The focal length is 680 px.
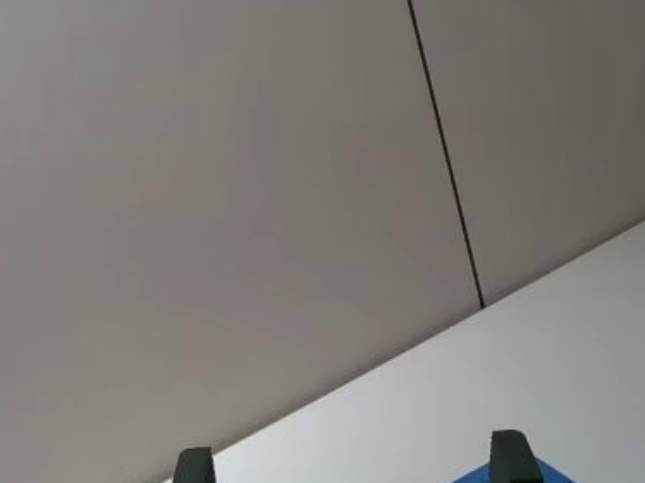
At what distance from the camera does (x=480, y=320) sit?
2.092 ft

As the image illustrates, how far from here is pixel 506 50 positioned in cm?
62.0

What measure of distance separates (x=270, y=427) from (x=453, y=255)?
0.227 meters

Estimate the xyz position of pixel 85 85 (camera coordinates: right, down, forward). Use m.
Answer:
(-0.163, -0.108, 0.463)

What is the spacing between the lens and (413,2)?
572 millimetres

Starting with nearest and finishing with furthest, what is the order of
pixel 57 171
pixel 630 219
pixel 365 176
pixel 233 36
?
1. pixel 57 171
2. pixel 233 36
3. pixel 365 176
4. pixel 630 219

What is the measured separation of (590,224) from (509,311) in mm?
155

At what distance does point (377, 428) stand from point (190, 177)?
9.48 inches

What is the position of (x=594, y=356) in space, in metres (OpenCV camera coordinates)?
(0.216, 0.092, 0.541)

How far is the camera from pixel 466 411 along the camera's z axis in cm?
51.8

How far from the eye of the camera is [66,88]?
0.458m

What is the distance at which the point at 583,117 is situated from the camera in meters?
0.676

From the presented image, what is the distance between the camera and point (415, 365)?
599mm

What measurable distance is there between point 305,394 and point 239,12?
0.316m

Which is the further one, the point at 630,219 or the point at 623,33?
the point at 630,219

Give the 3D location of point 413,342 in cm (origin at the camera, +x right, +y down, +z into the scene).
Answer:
(8.4, 9.4, 62.9)

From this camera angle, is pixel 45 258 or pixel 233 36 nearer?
pixel 45 258

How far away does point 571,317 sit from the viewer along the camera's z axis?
0.604 m

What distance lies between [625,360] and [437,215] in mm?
196

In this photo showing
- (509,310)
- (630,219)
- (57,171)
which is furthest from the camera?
(630,219)

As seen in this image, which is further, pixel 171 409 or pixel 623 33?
pixel 623 33

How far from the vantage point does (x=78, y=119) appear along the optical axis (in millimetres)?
464

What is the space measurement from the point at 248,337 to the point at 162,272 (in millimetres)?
91
